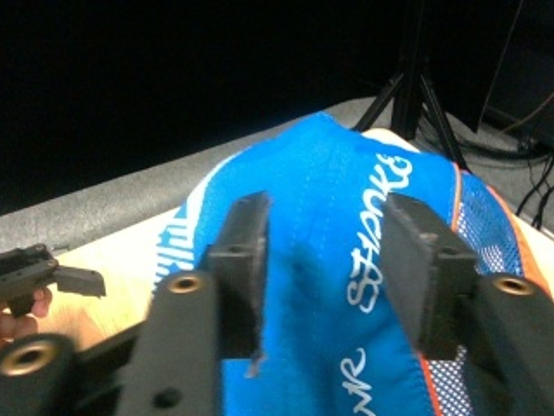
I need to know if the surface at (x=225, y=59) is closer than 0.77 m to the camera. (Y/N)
N
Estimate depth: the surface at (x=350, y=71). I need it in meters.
1.414 m
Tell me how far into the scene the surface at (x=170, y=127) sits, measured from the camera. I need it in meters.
1.232 m
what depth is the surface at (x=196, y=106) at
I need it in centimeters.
122.4 cm
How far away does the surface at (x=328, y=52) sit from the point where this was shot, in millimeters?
1313 mm
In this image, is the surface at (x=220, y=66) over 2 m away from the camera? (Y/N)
N
